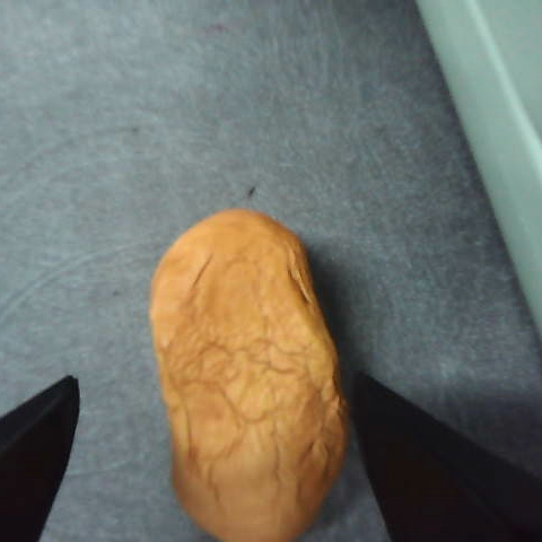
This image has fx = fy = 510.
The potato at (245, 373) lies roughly 0.3 in from the fingertips.
